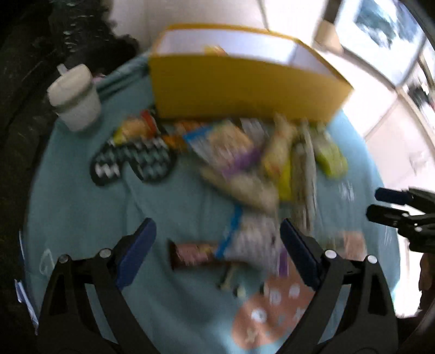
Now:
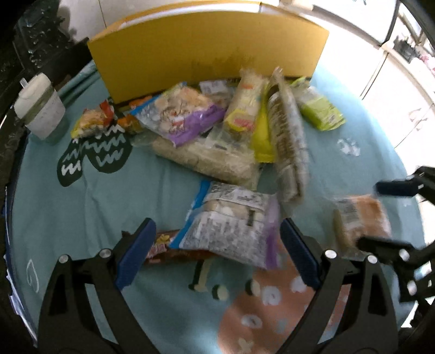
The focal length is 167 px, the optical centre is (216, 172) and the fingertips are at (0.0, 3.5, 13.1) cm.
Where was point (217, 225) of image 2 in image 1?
[251, 243]
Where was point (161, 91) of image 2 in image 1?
[206, 118]
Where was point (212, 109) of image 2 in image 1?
[253, 151]
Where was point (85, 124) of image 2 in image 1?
[129, 132]
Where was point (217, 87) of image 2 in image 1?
[255, 128]
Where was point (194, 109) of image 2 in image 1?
[240, 148]
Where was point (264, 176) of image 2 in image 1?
[283, 210]
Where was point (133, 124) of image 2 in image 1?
[180, 145]
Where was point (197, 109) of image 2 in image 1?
[242, 150]
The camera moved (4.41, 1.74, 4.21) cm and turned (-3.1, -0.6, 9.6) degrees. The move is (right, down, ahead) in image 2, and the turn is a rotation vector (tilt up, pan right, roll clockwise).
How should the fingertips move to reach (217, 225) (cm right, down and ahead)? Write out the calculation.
In image 1: (251, 243)
Lens distortion: small
Corrected for the turn = (251, 243) rotated by (3.1, 0.6, -9.6) degrees = (263, 226)
Disparity in x = 263 - 217 = 46 px
Pixels from centre = 263 - 216 = 47 px
Depth = (focal length × move right - pixels from centre × move ahead) / disparity = (167 × 4.41 - 47 × 4.21) / 46 = (736.47 - 197.87) / 46 = 538.6 / 46 = 11.7 cm
Right of the camera = (x - centre x) × depth / focal length = (217 - 216) × 11.7 / 167 = 0.1 cm
Down from the camera = (y - centre y) × depth / focal length = (225 - 172) × 11.7 / 167 = 3.7 cm
From the fingertips = (right, down, depth) - fingertips = (0.1, 3.7, 11.7) - (0.0, 3.5, 13.1) = (0.1, 0.2, -1.4) cm
Is that point where the fingertips would close? yes
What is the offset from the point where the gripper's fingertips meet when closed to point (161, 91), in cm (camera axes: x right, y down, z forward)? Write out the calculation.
In image 1: (206, 118)
Lens distortion: too large to triangulate
Estimated depth ≈ 19.7 cm
Right of the camera ≈ -7.5 cm
Down from the camera ≈ -11.0 cm
From the fingertips = (right, down, depth) - fingertips = (-7.5, -11.0, 19.7) - (0.0, 3.5, 13.1) = (-7.5, -14.5, 6.6) cm
Is that point where the fingertips would close? no
